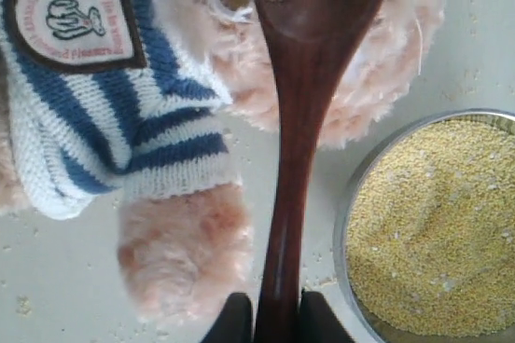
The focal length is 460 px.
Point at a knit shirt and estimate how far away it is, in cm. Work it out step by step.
Location: (136, 130)
Edge pixels: (10, 112), (213, 74)
Size in pixels = √((213 - 10)² + (112 - 74)²) = 207 px
Real size ≈ 6.7 cm
Distance from the camera = focal length × real size / size in pixels = 460 × 6.7 / 207 = 14.9 cm
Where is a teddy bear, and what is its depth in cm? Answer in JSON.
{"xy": [105, 93], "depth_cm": 15.2}
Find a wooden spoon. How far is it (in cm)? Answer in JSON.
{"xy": [313, 36], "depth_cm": 10.9}
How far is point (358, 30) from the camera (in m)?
0.112
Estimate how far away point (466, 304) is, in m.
0.271
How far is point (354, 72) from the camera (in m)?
0.166
